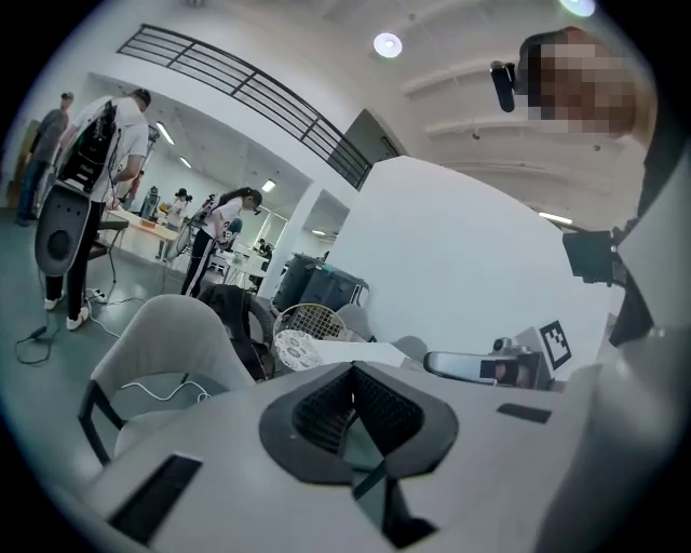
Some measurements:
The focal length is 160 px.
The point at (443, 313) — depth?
1.45 m

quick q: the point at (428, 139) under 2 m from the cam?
nope

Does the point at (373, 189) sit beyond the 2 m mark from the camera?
yep

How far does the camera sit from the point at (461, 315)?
1.32 m

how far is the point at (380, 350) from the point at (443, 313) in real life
0.90 m

